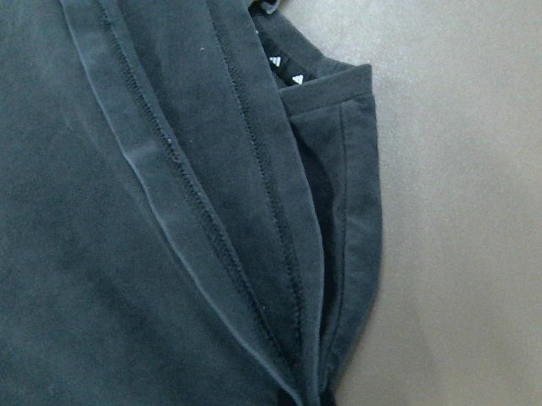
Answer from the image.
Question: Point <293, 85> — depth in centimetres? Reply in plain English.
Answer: Somewhere near 20.4 cm.

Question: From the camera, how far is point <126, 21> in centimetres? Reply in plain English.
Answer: That's 22.6 cm.

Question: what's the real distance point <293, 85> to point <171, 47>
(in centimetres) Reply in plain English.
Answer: I'd say 7.1 cm.

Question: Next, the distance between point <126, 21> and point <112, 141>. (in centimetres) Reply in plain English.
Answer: 8.2 cm or so.

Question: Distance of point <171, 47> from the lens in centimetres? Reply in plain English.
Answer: It's roughly 21.4 cm from the lens.

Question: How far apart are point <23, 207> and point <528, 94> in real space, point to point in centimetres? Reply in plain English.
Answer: Close to 24.9 cm.

